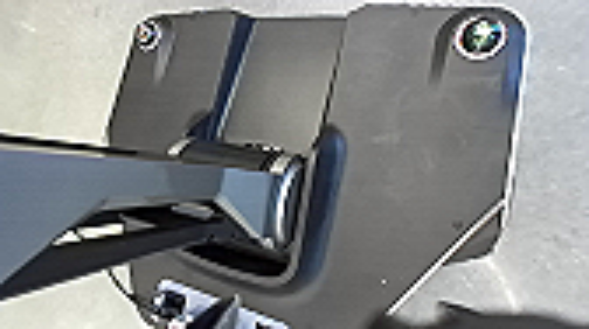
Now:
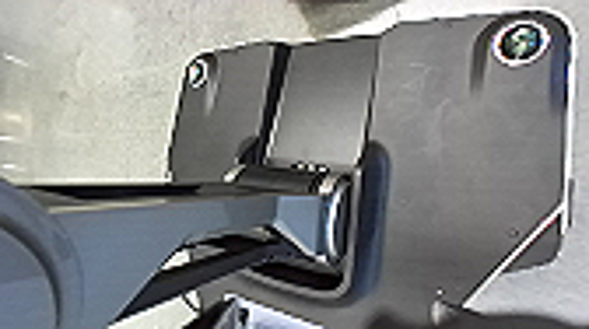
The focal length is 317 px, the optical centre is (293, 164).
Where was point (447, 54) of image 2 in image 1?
[411, 42]
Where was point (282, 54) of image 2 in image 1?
[243, 26]
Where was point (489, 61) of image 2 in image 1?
[449, 52]
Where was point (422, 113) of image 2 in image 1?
[382, 100]
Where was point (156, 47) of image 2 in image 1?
[104, 4]
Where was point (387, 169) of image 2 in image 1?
[342, 154]
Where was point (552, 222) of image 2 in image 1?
[492, 216]
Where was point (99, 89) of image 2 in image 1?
[36, 45]
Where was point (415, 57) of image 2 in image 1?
[380, 42]
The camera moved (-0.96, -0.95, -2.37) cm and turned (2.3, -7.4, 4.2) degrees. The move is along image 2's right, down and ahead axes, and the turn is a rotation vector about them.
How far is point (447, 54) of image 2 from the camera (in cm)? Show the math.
In image 1: (411, 42)
Lens distortion: small
Corrected for the turn = (411, 42) rotated by (-2.3, 7.4, -4.2) degrees = (448, 40)
Shift in y = 40 − 54 = -14 px
Pixels from centre = 40 − 164 = -124 px
Depth = (focal length × move down − pixels from centre × move ahead) / shift = (317 × (-0.95) − (-124) × (-2.37)) / (-14) = (-301.15 − 293.88) / (-14) = -595.03 / (-14) = 42.5 cm
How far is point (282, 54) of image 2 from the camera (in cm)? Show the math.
In image 1: (243, 26)
Lens distortion: small
Corrected for the turn = (243, 26) rotated by (-2.3, 7.4, -4.2) degrees = (276, 45)
Shift in y = 45 − 54 = -9 px, too small to triangulate
Depth ≈ 58.6 cm
